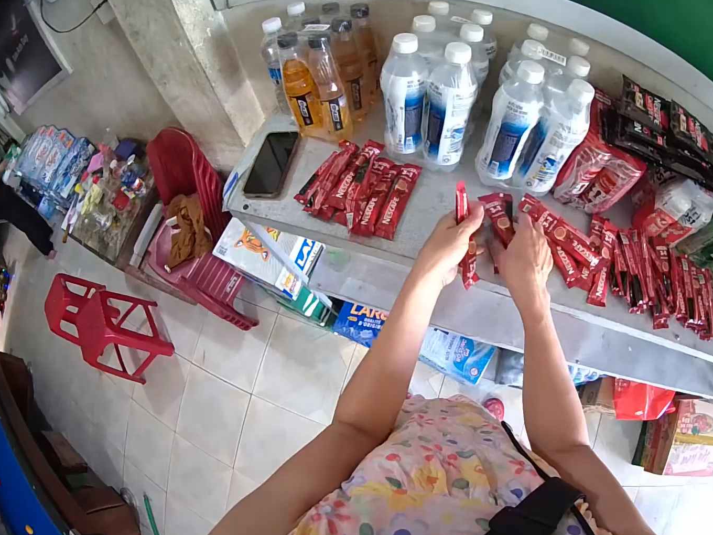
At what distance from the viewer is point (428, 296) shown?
13.99 inches

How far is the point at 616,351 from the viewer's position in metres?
0.71

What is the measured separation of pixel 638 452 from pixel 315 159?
1.88 metres

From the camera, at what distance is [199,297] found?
3.617 feet

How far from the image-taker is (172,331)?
5.152ft

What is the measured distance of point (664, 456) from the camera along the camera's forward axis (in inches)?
28.33

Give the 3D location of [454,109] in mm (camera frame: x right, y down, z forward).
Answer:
(115, -204, 361)

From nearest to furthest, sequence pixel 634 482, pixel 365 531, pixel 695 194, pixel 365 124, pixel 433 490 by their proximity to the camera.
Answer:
pixel 365 531 < pixel 433 490 < pixel 695 194 < pixel 365 124 < pixel 634 482

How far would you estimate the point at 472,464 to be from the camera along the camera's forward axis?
229mm

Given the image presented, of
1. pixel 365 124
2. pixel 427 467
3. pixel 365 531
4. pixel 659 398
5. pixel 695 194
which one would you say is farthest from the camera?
pixel 659 398

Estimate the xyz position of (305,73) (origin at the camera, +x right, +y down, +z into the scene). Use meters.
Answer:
(-0.096, -0.307, 0.445)

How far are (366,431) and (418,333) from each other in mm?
129

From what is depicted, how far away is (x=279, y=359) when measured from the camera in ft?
4.60

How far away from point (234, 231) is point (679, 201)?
99.8cm

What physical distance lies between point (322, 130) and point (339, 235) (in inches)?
7.72

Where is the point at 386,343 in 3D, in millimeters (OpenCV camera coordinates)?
(33, 85, 354)

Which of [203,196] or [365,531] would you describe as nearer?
[365,531]

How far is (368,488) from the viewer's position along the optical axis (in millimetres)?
198

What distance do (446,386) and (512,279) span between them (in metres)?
1.06

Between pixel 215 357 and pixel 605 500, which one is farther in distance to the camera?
pixel 215 357

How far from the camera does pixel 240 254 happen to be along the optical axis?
2.708ft

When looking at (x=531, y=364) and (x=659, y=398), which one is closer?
(x=531, y=364)

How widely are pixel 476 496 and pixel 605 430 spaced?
149.6 cm
